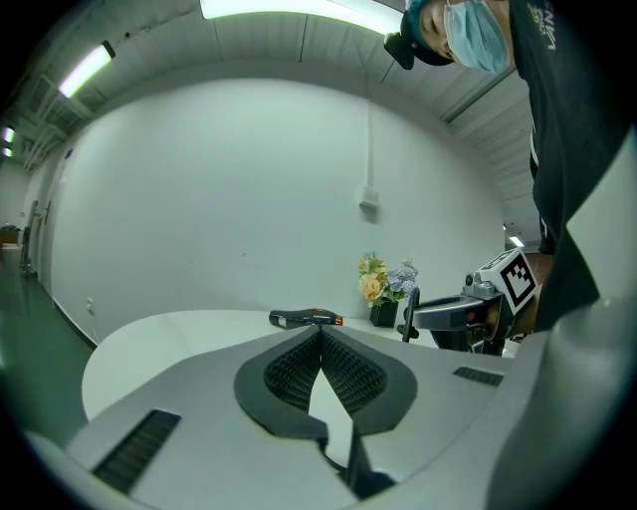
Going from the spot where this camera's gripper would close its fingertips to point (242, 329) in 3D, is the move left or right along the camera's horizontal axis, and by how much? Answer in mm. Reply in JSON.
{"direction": "left", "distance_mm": 247}

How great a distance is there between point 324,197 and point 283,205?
207mm

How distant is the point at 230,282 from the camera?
0.609m

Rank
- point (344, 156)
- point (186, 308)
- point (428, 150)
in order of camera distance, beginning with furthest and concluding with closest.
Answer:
1. point (428, 150)
2. point (344, 156)
3. point (186, 308)

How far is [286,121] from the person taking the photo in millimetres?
708

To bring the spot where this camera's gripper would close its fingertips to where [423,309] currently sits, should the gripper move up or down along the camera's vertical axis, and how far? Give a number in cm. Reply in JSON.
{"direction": "down", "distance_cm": 2.2}

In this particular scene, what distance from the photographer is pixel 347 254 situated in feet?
2.336

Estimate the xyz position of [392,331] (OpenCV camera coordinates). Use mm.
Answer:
(312, 325, 557)

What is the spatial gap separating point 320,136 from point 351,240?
0.625 m

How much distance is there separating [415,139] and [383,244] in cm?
94.3

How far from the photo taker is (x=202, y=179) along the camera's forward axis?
2.005 feet

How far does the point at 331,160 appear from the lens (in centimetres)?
73.3

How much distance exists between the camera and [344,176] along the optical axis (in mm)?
739

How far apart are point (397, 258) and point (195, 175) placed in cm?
117.1

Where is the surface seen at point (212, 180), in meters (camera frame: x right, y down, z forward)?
(-0.534, -0.370, 0.620)

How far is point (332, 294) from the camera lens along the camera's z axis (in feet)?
2.246

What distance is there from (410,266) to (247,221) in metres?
0.732

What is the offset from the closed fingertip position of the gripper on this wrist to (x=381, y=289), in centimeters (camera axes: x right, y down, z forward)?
(21.2, 7.0, 38.6)

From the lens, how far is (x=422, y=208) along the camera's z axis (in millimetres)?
825

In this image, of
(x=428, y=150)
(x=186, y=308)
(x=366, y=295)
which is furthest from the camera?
(x=428, y=150)

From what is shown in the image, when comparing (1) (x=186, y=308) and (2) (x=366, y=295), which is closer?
(2) (x=366, y=295)

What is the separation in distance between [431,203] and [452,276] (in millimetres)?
527

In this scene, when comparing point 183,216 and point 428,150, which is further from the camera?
point 428,150

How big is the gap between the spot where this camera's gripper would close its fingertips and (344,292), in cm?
61.1

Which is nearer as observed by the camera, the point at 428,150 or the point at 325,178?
the point at 325,178

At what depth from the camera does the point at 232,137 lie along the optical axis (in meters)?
0.649

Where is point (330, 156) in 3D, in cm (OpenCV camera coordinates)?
(6.7, -53.1, 73.4)
